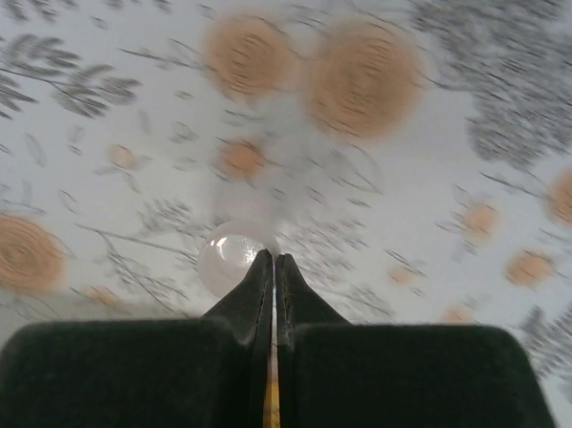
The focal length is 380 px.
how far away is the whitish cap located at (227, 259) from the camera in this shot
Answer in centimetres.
About 16.9 centimetres

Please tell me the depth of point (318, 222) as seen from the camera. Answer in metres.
About 0.163 metres

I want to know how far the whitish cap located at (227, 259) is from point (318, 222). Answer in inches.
About 1.7 inches

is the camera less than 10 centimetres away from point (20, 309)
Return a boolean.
False

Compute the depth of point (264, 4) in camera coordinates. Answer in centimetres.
About 12.5 centimetres

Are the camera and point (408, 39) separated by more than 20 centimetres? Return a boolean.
False

